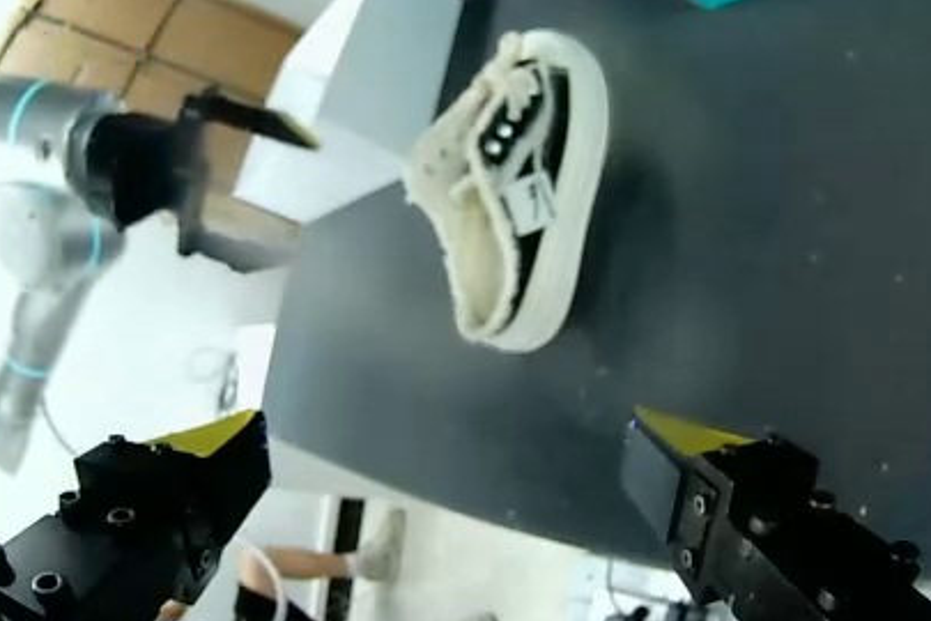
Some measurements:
the sneaker, width
(Unit: mm)
140 mm.
distance from camera to the sneaker (mm)?
306 mm.
